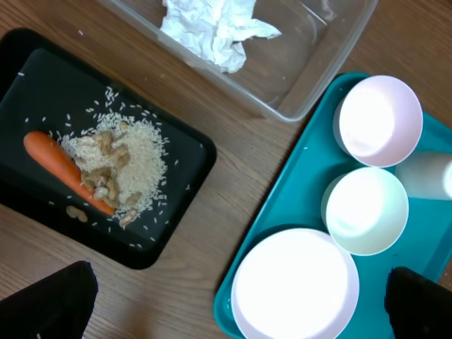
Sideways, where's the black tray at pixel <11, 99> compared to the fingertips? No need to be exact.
0.28 metres to the left
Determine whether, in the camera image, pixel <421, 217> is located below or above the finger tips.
above
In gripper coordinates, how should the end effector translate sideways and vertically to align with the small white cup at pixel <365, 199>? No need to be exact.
0.18 metres to the right; 0.16 metres down
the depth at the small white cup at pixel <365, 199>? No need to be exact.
0.44 metres
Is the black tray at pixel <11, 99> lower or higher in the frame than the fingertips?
higher
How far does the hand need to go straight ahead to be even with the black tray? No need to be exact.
0.30 metres
